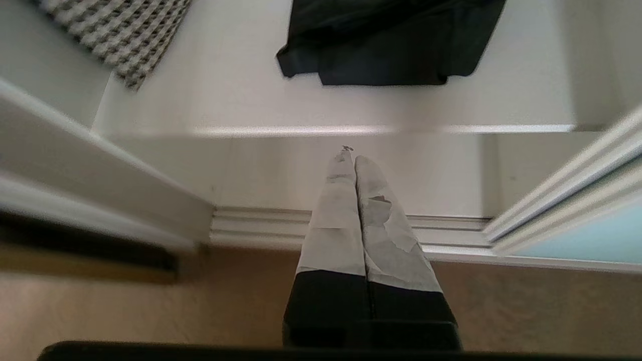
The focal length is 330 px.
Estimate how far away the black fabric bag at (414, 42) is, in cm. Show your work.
Actual size: about 25.7 cm
Opposite edges: (287, 42), (487, 42)
Size in pixels = 487 - 287 = 200 px
Distance = focal length * actual size / size in pixels = 330 * 25.7 / 200 = 42.4 cm
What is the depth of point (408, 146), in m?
0.895
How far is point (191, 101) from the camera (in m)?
0.522
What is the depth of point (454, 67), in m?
0.402
